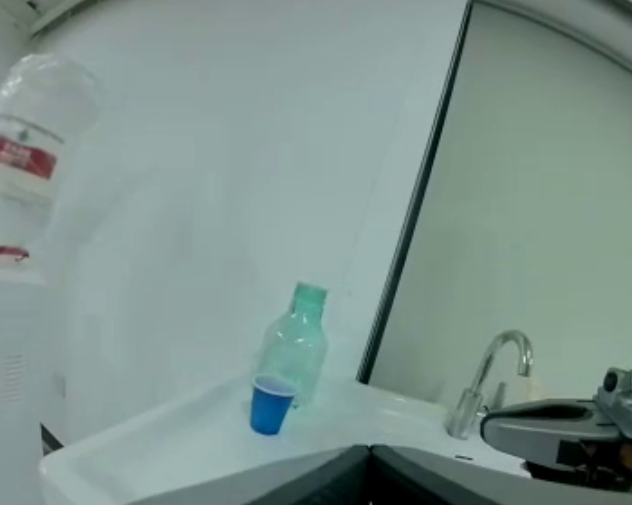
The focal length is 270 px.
How far does the camera sit from the cup at (269, 410)? I need it in inches.
approx. 14.3 inches
Pixel (353, 139) further away than pixel (282, 352)?
yes
How far away from the viewer does pixel (172, 204) sit? I need it in inches.
approx. 32.8 inches
From where the camera sits, does pixel (334, 264) lie nearer than pixel (275, 175)?
yes
Estimate the camera's range to pixel (585, 442). I need it in inches.
approx. 3.5 inches
